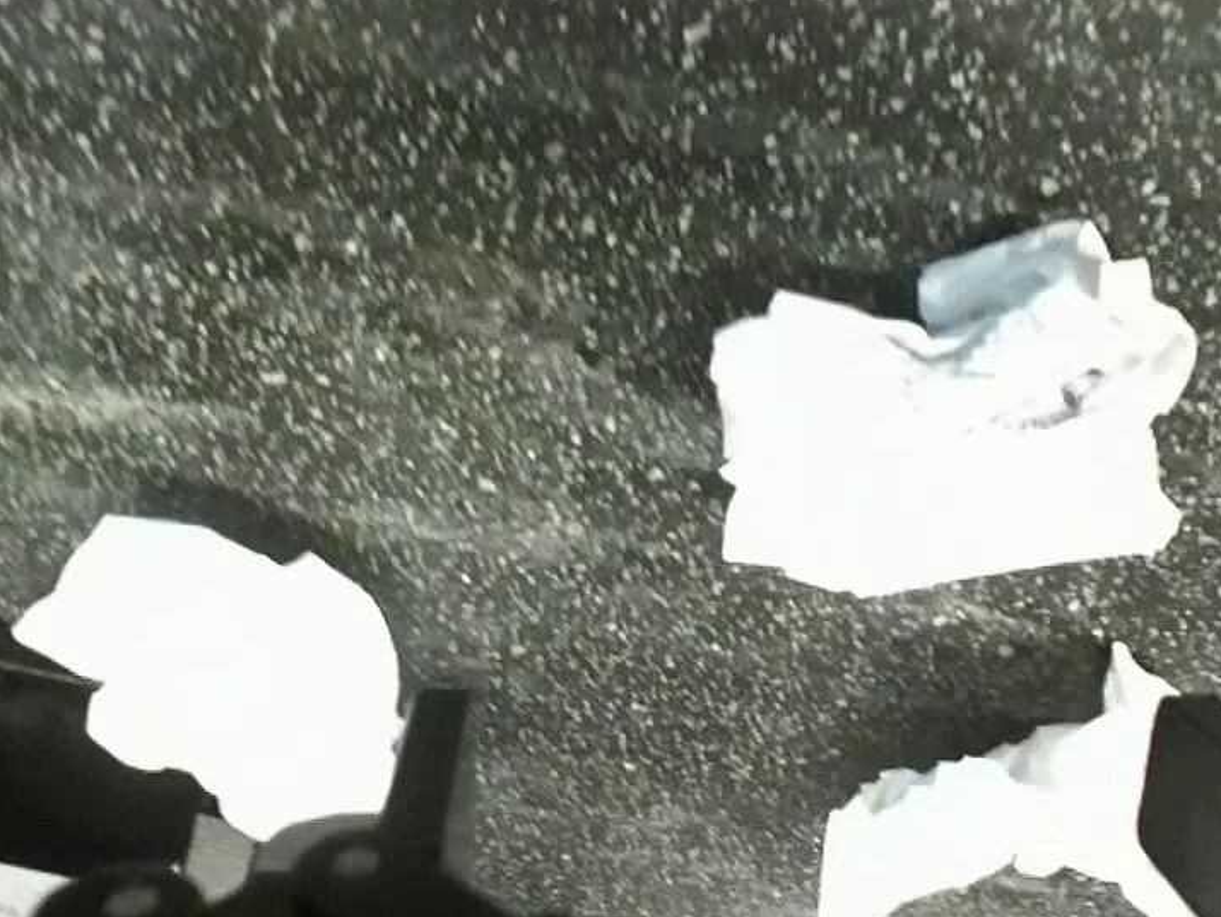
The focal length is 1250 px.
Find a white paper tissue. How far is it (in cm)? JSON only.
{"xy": [939, 452], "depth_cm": 28.6}
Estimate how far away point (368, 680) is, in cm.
36.9
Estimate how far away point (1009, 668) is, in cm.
37.8
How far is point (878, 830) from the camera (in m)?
0.40
